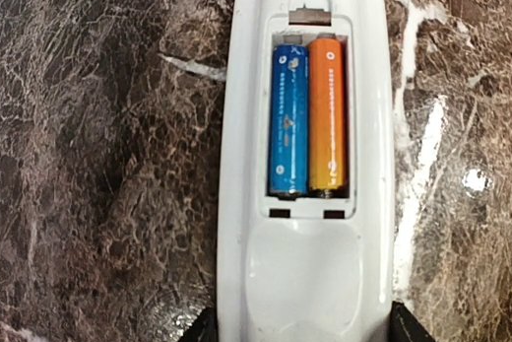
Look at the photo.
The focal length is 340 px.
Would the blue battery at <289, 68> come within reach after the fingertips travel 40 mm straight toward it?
no
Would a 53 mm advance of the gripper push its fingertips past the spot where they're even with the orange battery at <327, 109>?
yes
